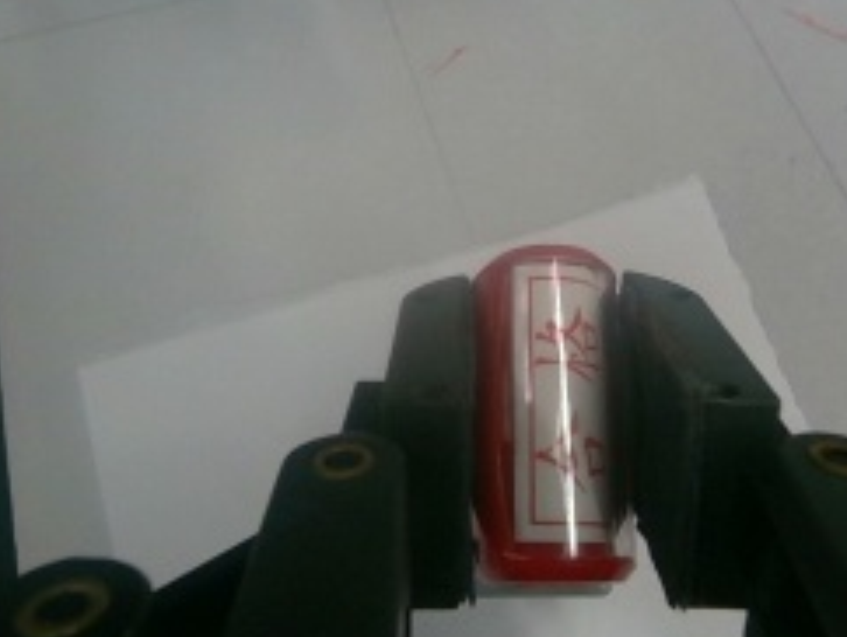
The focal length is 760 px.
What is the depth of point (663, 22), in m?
0.206
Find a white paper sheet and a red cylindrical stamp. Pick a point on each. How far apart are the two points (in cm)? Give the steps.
White paper sheet: pixel (204, 404), depth ≈ 16.0 cm
Red cylindrical stamp: pixel (547, 498), depth ≈ 8.6 cm
Gap across the image ≈ 6.6 cm
Depth gap = 16.0 - 8.6 = 7.4 cm
Distance = sqrt(gap across the image^2 + depth gap^2) = sqrt(6.6^2 + 7.4^2) = 9.9 cm
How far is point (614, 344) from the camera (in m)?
0.096
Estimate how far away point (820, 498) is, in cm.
6.5
